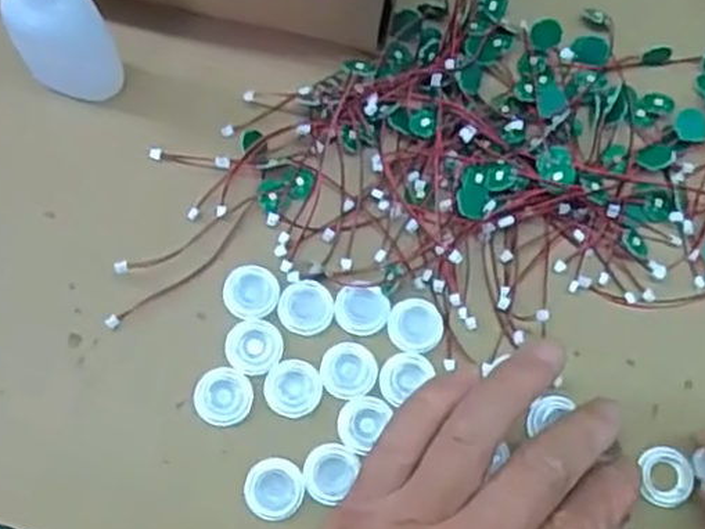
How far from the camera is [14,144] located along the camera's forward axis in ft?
1.219

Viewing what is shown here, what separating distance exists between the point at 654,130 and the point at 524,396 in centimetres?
15.2

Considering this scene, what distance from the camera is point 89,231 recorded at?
1.192 feet

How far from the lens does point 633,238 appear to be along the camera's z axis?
36.7 cm

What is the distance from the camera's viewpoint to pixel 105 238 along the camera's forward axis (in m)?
0.361

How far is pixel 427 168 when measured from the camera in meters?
0.371

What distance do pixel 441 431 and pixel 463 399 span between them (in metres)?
0.015

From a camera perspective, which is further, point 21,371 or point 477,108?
point 477,108

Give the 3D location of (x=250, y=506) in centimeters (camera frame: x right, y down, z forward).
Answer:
(-4.0, 9.3, 33.0)

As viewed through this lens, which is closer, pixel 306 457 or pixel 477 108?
pixel 306 457

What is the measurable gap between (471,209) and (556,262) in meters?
0.044

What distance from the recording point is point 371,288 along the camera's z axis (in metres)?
0.357

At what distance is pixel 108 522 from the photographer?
0.333 metres

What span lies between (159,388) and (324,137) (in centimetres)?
12.6

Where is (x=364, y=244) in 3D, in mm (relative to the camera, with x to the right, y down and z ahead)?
(5, -9, 364)

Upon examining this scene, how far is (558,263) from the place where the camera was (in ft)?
1.195

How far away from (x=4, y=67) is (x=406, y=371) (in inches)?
8.81

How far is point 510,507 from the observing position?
0.930 ft

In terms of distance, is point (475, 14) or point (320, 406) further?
point (475, 14)

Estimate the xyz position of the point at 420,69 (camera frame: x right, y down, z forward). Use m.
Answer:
(0.030, -0.086, 0.378)

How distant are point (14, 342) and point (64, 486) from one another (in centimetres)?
6.1
